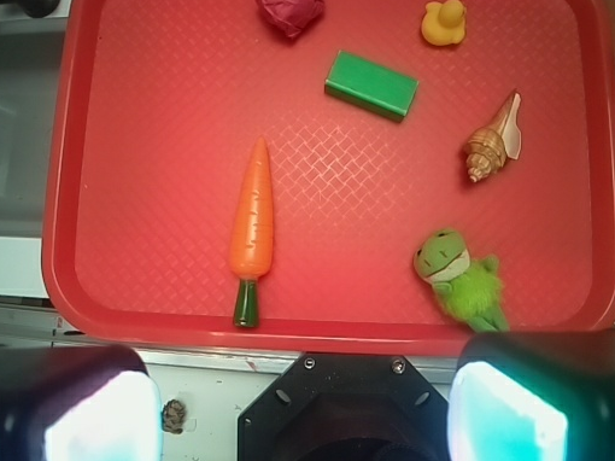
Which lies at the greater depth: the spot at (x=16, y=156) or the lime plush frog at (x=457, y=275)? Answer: The spot at (x=16, y=156) is more distant.
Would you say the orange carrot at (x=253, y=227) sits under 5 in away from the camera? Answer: No.
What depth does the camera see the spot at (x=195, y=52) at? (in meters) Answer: About 0.302 m.
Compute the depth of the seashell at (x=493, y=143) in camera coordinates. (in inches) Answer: Roughly 10.3 in from the viewpoint.
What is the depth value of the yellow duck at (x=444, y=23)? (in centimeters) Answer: It's 28.3 cm away.
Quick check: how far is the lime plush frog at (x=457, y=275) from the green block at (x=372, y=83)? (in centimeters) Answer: Roughly 14.4 cm.
